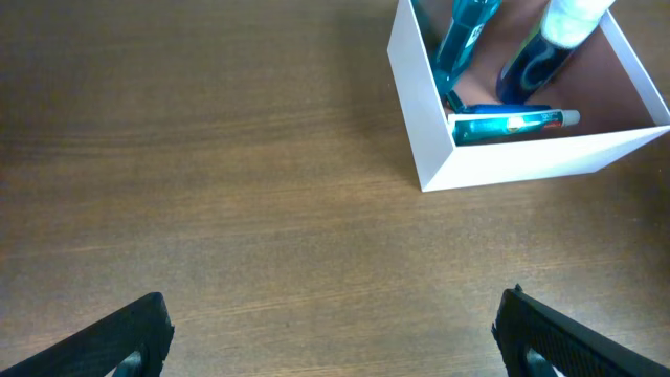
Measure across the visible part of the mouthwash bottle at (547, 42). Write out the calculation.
True size ≈ 4.1 cm
Opposite edges: (532, 31), (567, 58)
Size in the image = sqrt((567 - 532)^2 + (58 - 31)^2) = 44 px
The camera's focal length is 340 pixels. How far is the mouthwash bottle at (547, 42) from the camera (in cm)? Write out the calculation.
Depth = focal length * true size / size in the image = 340 * 4.1 / 44 = 31.7 cm
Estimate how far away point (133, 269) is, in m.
0.311
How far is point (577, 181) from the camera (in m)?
0.359
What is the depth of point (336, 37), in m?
0.423
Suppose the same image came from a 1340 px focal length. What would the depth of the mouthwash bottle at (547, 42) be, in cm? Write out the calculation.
Depth = focal length * true size / size in the image = 1340 * 4.1 / 44 = 124.9 cm
